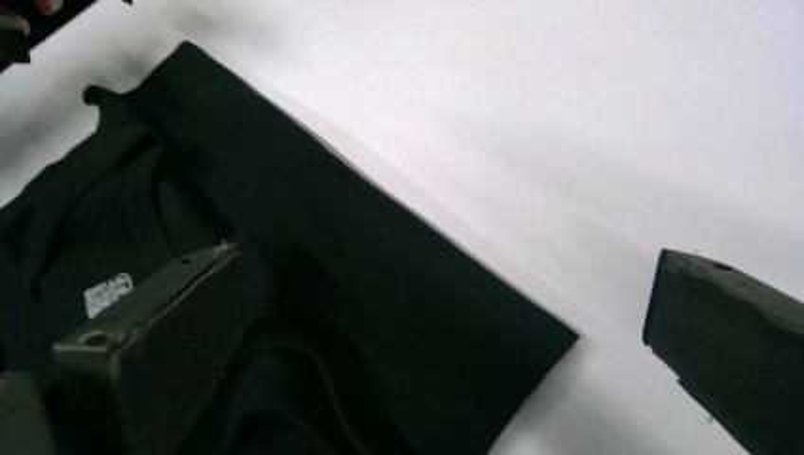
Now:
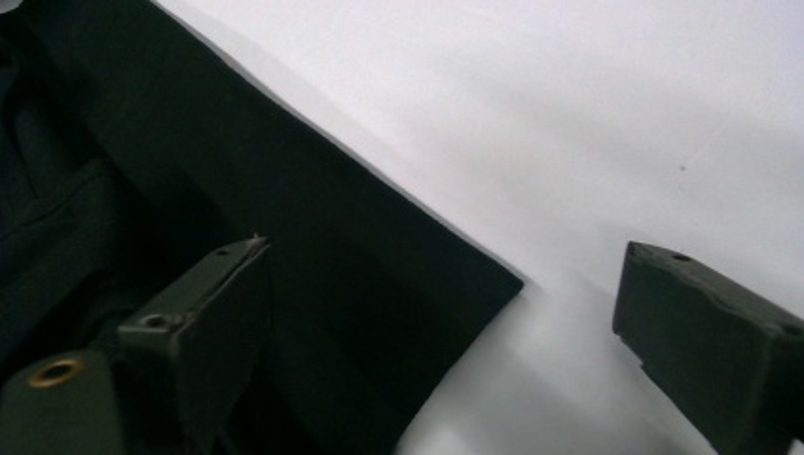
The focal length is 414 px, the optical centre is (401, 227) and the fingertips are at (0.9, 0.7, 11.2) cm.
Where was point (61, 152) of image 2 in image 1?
[196, 217]
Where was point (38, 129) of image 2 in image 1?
[176, 198]
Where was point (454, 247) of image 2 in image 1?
[522, 306]
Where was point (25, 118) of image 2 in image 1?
[166, 189]
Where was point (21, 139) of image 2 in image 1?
[163, 205]
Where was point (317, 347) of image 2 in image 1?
[417, 381]
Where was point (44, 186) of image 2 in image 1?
[182, 245]
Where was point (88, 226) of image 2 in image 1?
[250, 281]
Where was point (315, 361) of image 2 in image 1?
[416, 392]
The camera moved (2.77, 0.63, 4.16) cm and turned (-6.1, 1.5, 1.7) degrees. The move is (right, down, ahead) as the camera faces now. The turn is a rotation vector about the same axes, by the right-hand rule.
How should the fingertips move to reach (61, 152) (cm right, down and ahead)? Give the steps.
In image 1: (196, 217)
Lens distortion: small
Without the rotation = (196, 217) rotated by (6.1, -1.5, -1.7) degrees = (180, 179)
Parallax in x = 180 − 61 = 119 px
Pixels from centre = 180 − 401 = -221 px
Depth = (focal length × move right − pixels from centre × move ahead) / parallax = (414 × 2.77 − (-221) × 4.16) / 119 = (1146.78 − (-919.36)) / 119 = 2066.14 / 119 = 17.4 cm
Right of the camera ≈ -14.5 cm
Down from the camera ≈ -3.2 cm
Offset = (right, down, depth) − fingertips = (-14.5, -3.2, 17.4) − (0.9, 0.7, 11.2) = (-15.4, -3.9, 6.2) cm
If I closed now, would that point be between the fingertips? no
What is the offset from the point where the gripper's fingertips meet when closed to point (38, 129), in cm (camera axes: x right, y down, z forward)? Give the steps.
In image 1: (176, 198)
Lens distortion: small
Without the rotation = (176, 198) rotated by (6.1, -1.5, -1.7) degrees = (157, 160)
Parallax in x = 157 − 38 = 119 px
Pixels from centre = 157 − 401 = -244 px
Depth = (focal length × move right − pixels from centre × move ahead) / parallax = (414 × 2.77 − (-244) × 4.16) / 119 = (1146.78 − (-1015.04)) / 119 = 2161.82 / 119 = 18.2 cm
Right of the camera = (x − centre x) × depth / focal length = (38 − 401) × 18.2 / 414 = -16.0 cm
Down from the camera = (y − centre y) × depth / focal length = (129 − 227) × 18.2 / 414 = -4.3 cm
Offset = (right, down, depth) − fingertips = (-16.0, -4.3, 18.2) − (0.9, 0.7, 11.2) = (-16.9, -5.0, 7.0) cm
If I closed now, would that point be between the fingertips? no
